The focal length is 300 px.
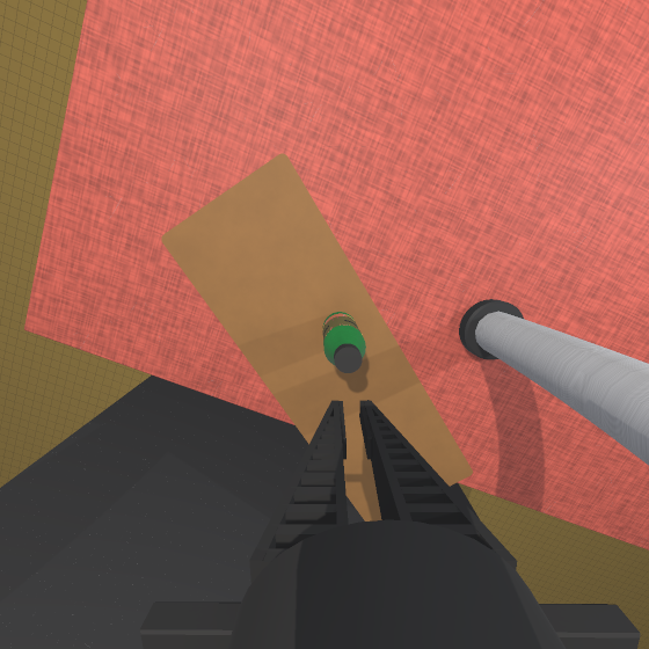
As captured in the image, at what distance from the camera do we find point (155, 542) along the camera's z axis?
56.5 centimetres

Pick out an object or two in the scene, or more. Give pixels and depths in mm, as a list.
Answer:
- bottle (343,342): 341 mm

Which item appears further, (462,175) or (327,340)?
(462,175)

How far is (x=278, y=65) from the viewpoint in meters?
0.381

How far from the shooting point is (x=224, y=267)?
1.432 ft

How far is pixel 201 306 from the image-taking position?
0.451m

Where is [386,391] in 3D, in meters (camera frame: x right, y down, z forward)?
(0.099, 0.107, 0.487)

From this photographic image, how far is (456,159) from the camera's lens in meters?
0.410

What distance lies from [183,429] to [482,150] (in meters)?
0.932

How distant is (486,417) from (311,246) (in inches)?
15.64

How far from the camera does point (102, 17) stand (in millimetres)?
366

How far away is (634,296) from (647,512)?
417 millimetres

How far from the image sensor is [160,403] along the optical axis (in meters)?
0.928

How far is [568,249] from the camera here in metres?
0.442

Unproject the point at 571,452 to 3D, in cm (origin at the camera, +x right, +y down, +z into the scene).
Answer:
(42.5, 22.0, 52.3)

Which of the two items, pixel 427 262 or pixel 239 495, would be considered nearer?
pixel 427 262

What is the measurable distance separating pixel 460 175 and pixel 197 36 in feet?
1.230

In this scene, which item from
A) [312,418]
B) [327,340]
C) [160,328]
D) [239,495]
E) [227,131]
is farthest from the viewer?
[239,495]
